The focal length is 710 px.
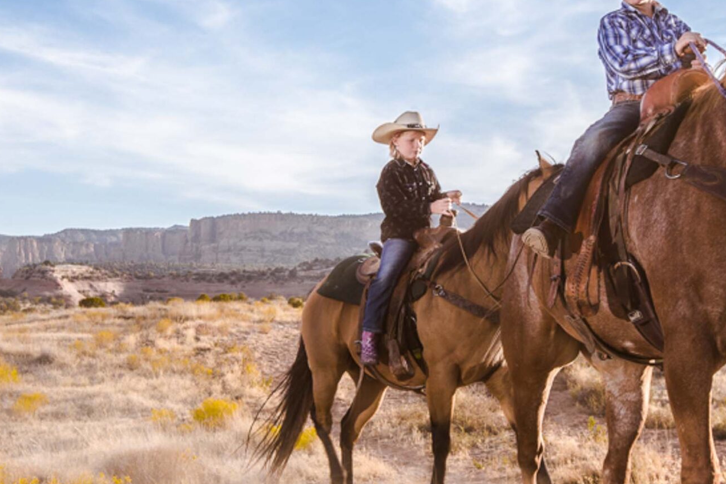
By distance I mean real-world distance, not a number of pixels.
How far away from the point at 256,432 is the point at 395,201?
599cm

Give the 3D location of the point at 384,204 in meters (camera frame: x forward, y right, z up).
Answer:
(6.26, 0.19, 0.33)

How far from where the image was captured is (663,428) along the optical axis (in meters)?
10.0

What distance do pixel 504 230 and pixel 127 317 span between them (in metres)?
28.5

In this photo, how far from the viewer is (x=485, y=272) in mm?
5039

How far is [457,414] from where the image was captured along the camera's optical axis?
11330mm

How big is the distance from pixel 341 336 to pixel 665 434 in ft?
17.2

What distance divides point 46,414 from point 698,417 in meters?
12.4

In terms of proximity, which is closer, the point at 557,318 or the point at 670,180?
the point at 670,180

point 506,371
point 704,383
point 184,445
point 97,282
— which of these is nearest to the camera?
point 704,383

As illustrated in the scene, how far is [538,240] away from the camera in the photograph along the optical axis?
12.5 feet

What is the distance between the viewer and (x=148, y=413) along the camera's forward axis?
12.9 meters

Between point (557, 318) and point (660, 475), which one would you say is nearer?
point (557, 318)

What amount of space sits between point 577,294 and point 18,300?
56.9 m

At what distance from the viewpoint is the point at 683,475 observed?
10.3 feet

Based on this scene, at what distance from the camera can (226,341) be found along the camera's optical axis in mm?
23675

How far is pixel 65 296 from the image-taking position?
63953 millimetres

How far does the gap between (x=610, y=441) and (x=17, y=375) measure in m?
15.7

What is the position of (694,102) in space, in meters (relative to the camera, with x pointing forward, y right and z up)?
(3.45, 1.63, 0.68)

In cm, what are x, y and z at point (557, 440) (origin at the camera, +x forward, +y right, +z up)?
(893, 242, -246)

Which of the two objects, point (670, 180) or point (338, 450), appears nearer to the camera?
point (670, 180)

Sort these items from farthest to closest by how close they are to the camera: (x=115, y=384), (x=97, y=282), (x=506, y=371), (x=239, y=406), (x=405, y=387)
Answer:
(x=97, y=282)
(x=115, y=384)
(x=239, y=406)
(x=405, y=387)
(x=506, y=371)

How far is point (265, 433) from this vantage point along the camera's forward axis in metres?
7.99
